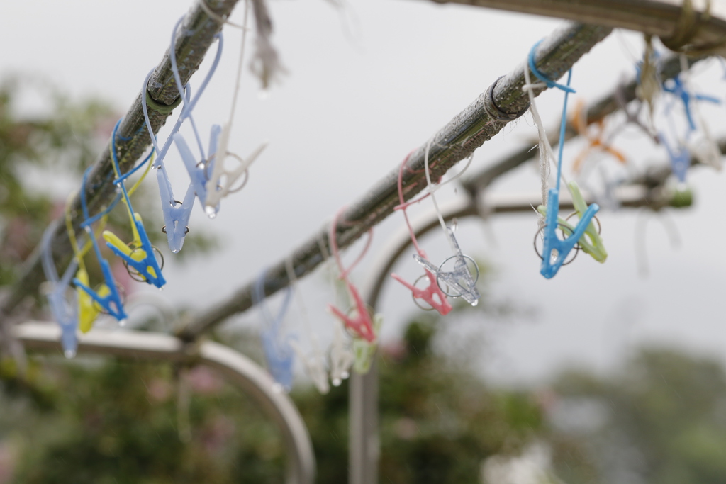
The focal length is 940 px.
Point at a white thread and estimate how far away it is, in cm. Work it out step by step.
Position in the image: (544, 143)
Endpoints: (525, 63), (544, 225)
Span in pixels = √((544 − 525)² + (225 − 63)²) = 163 px
Physical span ≈ 10.2 cm
Depth = focal length × physical span ÷ span in pixels = 940 × 10.2 ÷ 163 = 58.8 cm
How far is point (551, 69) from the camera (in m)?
0.61
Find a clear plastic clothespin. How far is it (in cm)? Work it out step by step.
Position in the image: (167, 195)
Endpoints: (174, 252), (182, 18)
Span in pixels = √((182 − 174)² + (252 − 18)²) = 234 px
Physical span ≈ 15.0 cm
Depth = focal length × physical span ÷ span in pixels = 940 × 15.0 ÷ 234 = 60.3 cm
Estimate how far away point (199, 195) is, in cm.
59.4
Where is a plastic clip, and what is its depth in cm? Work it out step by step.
Position in the image: (107, 288)
Endpoints: (86, 169), (89, 327)
Span in pixels = √((89 − 86)² + (327 − 169)²) = 158 px
Physical span ≈ 13.8 cm
Depth = focal length × physical span ÷ span in pixels = 940 × 13.8 ÷ 158 = 82.1 cm
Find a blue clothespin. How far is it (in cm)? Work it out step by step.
Position in the image: (552, 210)
Endpoints: (535, 44), (561, 266)
Span in pixels = √((561 − 535)² + (266 − 44)²) = 224 px
Physical span ≈ 13.6 cm
Depth = focal length × physical span ÷ span in pixels = 940 × 13.6 ÷ 224 = 57.1 cm
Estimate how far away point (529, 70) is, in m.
0.61
